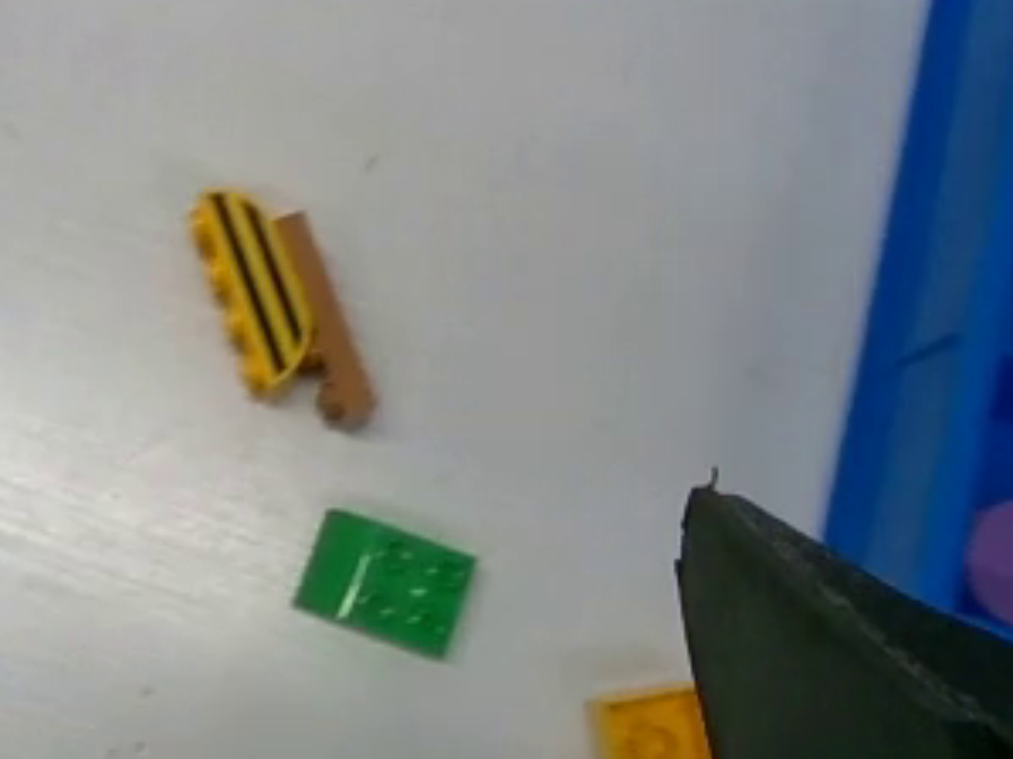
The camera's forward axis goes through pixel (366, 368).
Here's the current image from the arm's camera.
What is the position of the brown bar expressed in the camera frame? Axes: x right, y down, z forward. Answer in inches.
Answer:
-0.3, -0.2, 15.4
